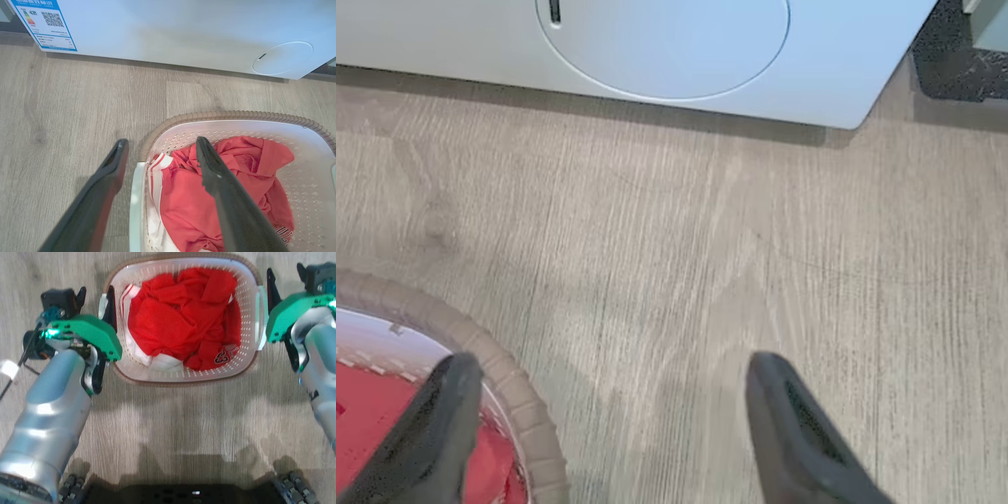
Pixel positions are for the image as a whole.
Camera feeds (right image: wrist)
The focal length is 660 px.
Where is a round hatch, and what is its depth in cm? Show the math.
Location: (659, 7)
Endpoints: (538, 10), (789, 10)
Size in the image = 789 - 538 = 251 px
Actual size ≈ 10.7 cm
Depth = focal length × actual size / size in the image = 660 × 10.7 / 251 = 28.1 cm
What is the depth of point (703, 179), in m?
0.370
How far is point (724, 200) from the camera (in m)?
0.365
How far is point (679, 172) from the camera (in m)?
0.371
